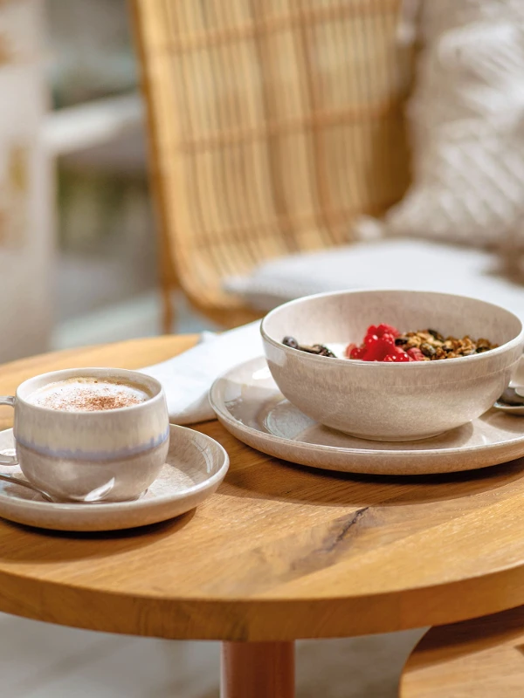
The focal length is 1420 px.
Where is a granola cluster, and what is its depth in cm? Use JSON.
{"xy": [442, 345], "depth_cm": 93.8}
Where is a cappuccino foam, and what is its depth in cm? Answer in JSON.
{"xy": [87, 394], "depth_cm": 80.9}
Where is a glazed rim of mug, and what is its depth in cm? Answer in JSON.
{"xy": [90, 372], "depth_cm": 83.5}
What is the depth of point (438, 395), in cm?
85.1
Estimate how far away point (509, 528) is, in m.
0.803
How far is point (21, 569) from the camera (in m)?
0.754
